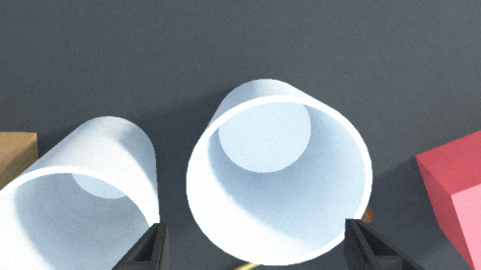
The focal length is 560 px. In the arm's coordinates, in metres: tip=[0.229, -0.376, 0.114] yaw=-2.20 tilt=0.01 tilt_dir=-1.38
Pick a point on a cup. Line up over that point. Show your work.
Cup: at (277, 175)
Where the gripper would land: (237, 111)
Error right in the image: about 0.027 m
Error up in the image: about -0.062 m
Image right, in the arm's axes = (cos(yaw), sin(yaw)) = (cos(-2.20), sin(-2.20)) = (-0.589, -0.808)
Image up, in the arm's axes = (-sin(yaw), cos(yaw)) = (0.808, -0.589)
Move = error right * image right + error up * image up = 0.027 * (-0.589, -0.808) + (-0.062) * (0.808, -0.589) = (-0.066, 0.015) m
Goal = tip + move = (0.229, -0.376) + (-0.066, 0.015) = (0.163, -0.361) m
Distance to move = sqrt((-0.066)^2 + 0.015^2) = 0.068 m
Lined up before moving (within 0.02 m)? 0.068 >= 0.02, so no
